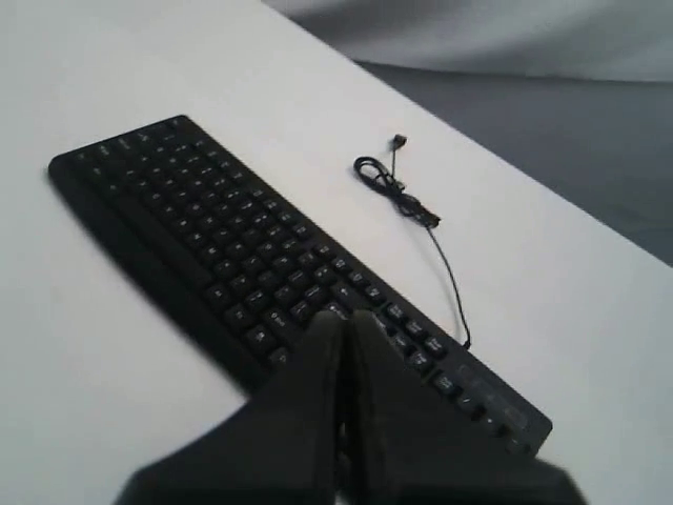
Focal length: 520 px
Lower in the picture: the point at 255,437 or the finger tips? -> the point at 255,437
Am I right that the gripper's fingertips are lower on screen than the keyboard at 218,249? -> yes
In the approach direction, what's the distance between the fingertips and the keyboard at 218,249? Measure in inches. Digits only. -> 11.1
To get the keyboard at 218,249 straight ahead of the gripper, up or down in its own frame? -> down
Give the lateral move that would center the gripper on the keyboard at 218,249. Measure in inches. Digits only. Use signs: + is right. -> -3.6
